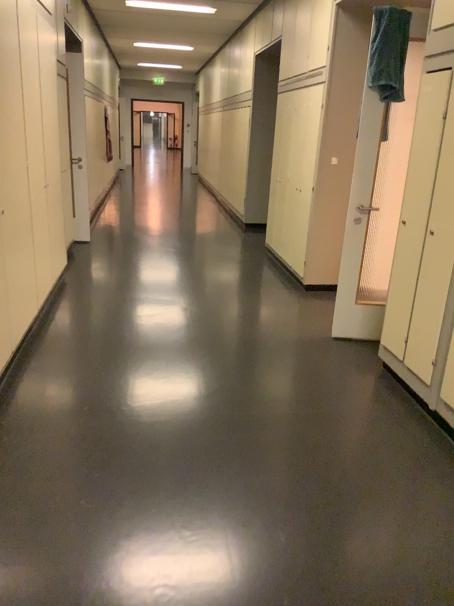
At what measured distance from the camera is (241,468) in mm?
2248

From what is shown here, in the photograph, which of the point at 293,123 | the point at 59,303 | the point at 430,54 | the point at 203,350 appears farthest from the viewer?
the point at 293,123

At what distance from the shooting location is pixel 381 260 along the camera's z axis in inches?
180

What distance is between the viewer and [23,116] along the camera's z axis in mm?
3059

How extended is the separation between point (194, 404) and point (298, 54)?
3591 mm

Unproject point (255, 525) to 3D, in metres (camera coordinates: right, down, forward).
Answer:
(0.11, 0.88, 1.93)

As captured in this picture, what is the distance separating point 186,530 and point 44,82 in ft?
11.1

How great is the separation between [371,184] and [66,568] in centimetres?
288

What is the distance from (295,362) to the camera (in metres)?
3.30

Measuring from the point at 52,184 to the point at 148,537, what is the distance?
3099 millimetres

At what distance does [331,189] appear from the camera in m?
4.56

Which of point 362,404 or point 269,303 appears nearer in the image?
point 362,404

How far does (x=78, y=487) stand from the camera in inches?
81.4

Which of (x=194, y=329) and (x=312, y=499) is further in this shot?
(x=194, y=329)

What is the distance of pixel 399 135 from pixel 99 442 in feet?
8.81

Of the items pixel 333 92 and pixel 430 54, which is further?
pixel 333 92

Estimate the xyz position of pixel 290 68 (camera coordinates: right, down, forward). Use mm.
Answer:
(632, -2218, 4906)

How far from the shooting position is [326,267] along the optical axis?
469 centimetres

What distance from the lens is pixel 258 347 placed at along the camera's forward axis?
11.4ft

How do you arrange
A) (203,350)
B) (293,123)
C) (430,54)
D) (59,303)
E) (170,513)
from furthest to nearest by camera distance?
1. (293,123)
2. (59,303)
3. (203,350)
4. (430,54)
5. (170,513)

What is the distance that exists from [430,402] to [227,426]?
3.53ft

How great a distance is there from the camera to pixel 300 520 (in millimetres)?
1967

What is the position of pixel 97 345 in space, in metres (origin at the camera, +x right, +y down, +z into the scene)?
(-0.87, 0.33, 3.37)
